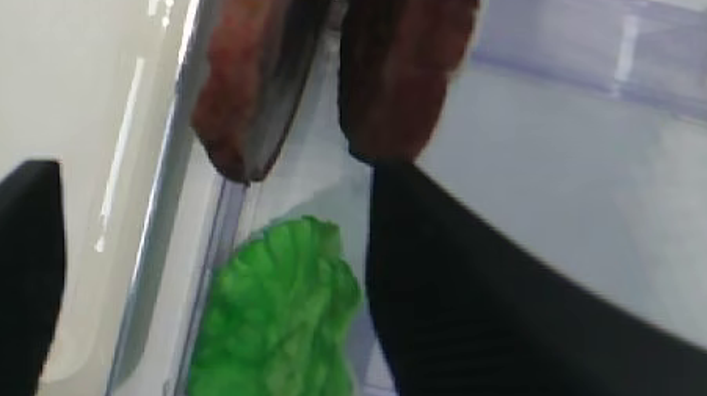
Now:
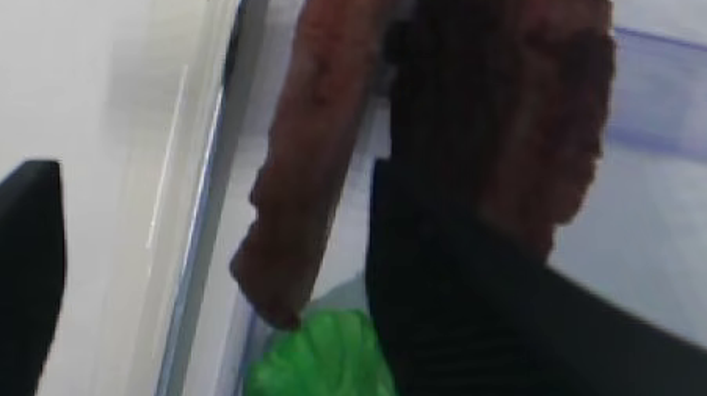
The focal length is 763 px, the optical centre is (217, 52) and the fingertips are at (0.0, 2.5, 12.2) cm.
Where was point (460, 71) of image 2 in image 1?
out of view
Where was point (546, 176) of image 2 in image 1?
[435, 26]
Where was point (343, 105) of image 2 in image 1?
out of view
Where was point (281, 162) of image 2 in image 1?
[229, 19]
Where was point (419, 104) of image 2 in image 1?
[359, 19]
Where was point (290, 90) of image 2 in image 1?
out of view
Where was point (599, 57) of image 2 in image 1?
out of view
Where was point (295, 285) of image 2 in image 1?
[240, 126]
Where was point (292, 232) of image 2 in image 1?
[237, 76]
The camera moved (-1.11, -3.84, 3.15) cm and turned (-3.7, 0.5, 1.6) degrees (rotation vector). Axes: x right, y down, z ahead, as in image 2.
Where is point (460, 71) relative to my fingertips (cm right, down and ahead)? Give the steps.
Match in image 1: out of view, so can't triangulate
Depth by eye: about 16.5 cm
Right of the camera = (x - centre x) * depth / focal length = (460 - 217) * 16.5 / 763 = 5.3 cm
Down from the camera = (y - centre y) * depth / focal length = (71 - 52) * 16.5 / 763 = 0.4 cm
Offset = (right, down, depth) - fingertips = (5.3, 0.4, 16.5) - (0.0, 2.5, 12.2) = (5.3, -2.1, 4.3) cm
Between the fingers? no
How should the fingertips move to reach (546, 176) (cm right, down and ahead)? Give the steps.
Match in image 1: (435, 26)
Lens distortion: small
Without the rotation = (435, 26) rotated by (3.7, -0.5, -1.6) degrees = (427, -29)
Disparity in y = -29 - 176 = -205 px
Pixels from centre = -29 - 52 = -81 px
Depth = (focal length * move down - pixels from centre * move ahead) / disparity = (763 * (-3.84) - (-81) * 3.15) / (-205) = (-2929.92 - (-255.15)) / (-205) = -2674.77 / (-205) = 13.0 cm
Right of the camera = (x - centre x) * depth / focal length = (546 - 217) * 13.0 / 763 = 5.6 cm
Down from the camera = (y - centre y) * depth / focal length = (176 - 52) * 13.0 / 763 = 2.1 cm
Offset = (right, down, depth) - fingertips = (5.6, 2.1, 13.0) - (0.0, 2.5, 12.2) = (5.6, -0.4, 0.8) cm
Between the fingers? no
